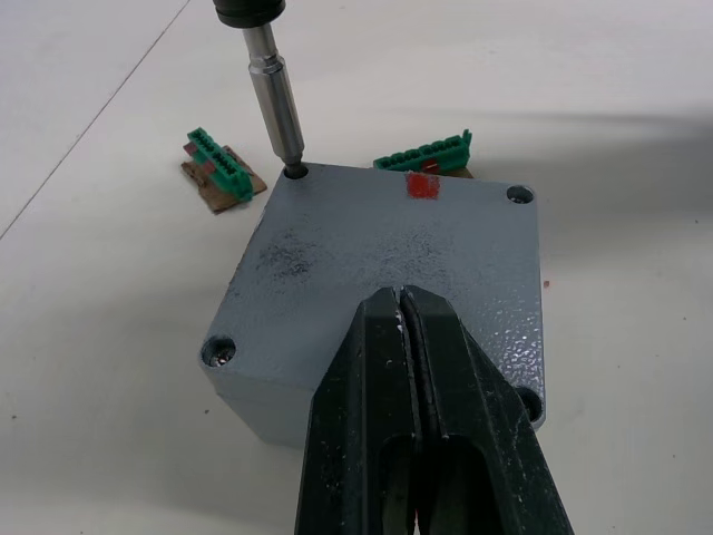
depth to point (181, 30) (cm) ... 30
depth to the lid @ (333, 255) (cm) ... 11
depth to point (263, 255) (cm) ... 11
